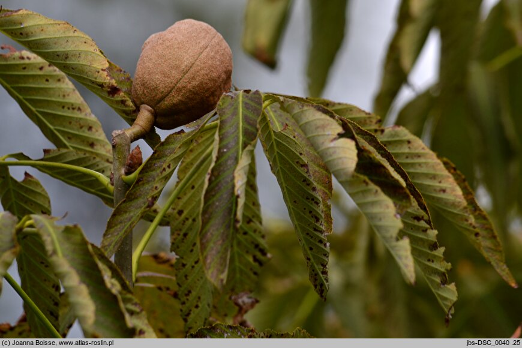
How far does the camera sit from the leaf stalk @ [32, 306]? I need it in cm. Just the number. 43.2
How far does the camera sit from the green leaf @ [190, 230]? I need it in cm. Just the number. 45.7
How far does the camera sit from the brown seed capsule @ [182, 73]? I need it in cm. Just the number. 45.7
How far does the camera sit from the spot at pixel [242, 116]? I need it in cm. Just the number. 40.8
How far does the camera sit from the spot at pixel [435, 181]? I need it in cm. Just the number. 45.3
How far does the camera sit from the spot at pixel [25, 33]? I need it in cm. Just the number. 45.4
